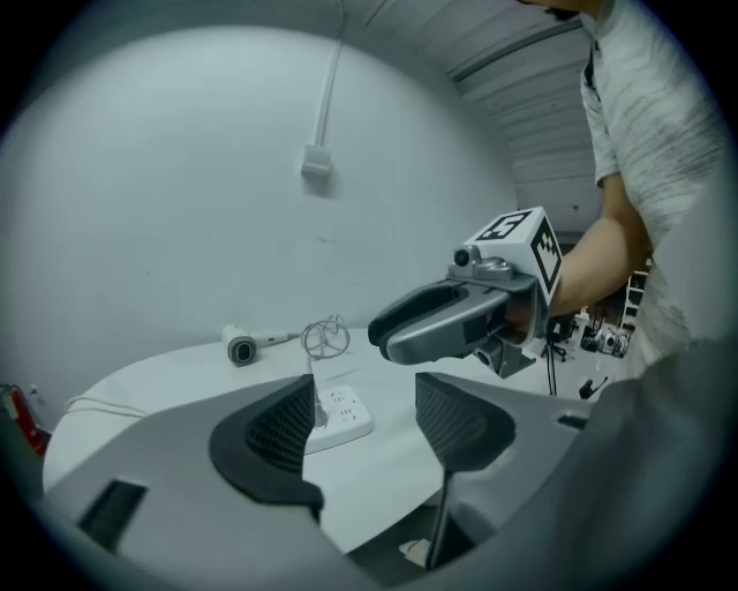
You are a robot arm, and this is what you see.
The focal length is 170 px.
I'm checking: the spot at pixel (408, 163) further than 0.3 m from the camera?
Yes
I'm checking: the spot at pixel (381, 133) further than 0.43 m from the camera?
Yes
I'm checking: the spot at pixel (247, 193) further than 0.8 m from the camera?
No
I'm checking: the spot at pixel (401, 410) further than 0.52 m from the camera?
No
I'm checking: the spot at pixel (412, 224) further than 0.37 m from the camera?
Yes
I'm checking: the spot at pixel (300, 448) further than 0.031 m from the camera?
Yes
